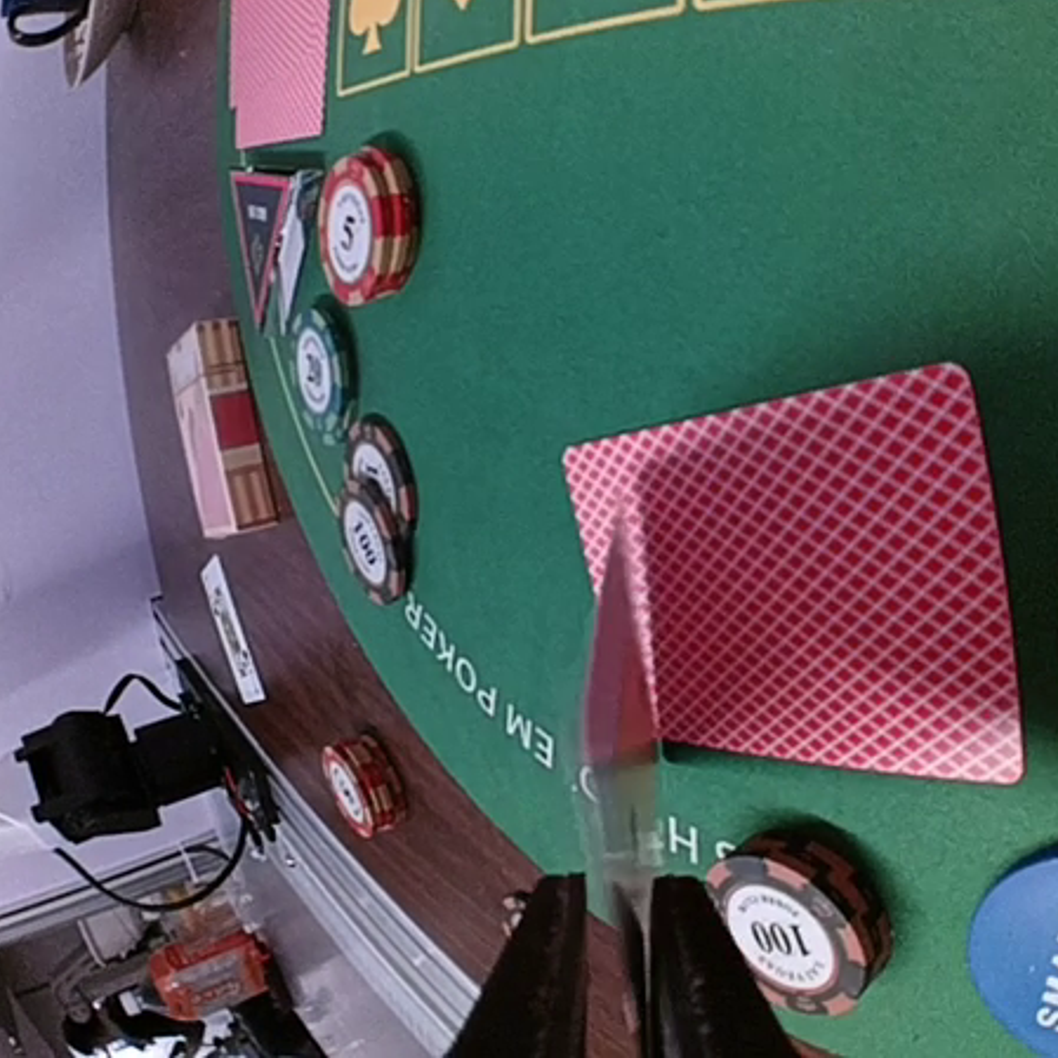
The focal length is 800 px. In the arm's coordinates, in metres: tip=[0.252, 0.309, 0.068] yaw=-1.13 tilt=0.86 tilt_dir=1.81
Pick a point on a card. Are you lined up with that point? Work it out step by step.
Card: at (821, 580)
Where the gripper would land if it went straight down: (851, 752)
Gap right in the image ≈ -0.008 m
Gap up in the image ≈ 0.029 m
Image right, in the arm's axes = (cos(yaw), sin(yaw)) = (cos(-1.13), sin(-1.13)) = (0.427, -0.904)
Image up, in the arm's axes = (-sin(yaw), cos(yaw)) = (0.904, 0.427)
Move = gap right * image right + gap up * image up = -0.008 * (0.427, -0.904) + 0.029 * (0.904, 0.427) = (0.023, 0.020) m
Target = tip + move = (0.252, 0.309) + (0.023, 0.020) = (0.275, 0.329) m
Distance to move = sqrt(0.023^2 + 0.020^2) = 0.030 m
Lined up (within 0.02 m)? 0.030 >= 0.02, so no
